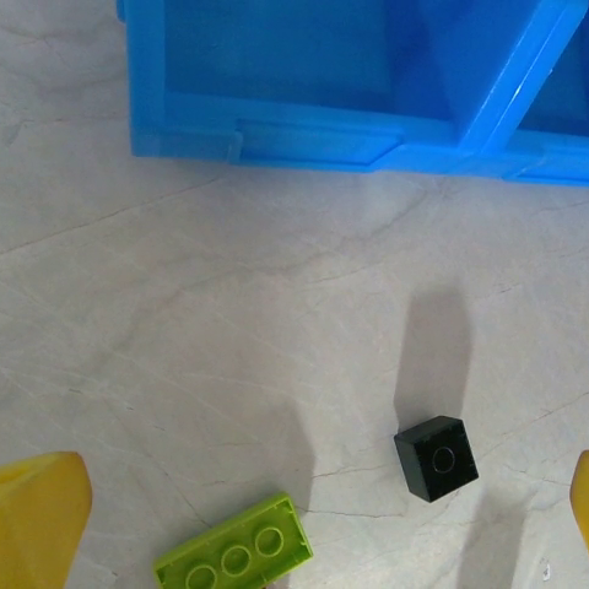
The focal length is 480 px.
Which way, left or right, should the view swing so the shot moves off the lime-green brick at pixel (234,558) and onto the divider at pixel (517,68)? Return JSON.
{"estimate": "right"}

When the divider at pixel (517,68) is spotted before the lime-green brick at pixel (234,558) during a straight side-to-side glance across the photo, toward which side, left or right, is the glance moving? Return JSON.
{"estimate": "left"}

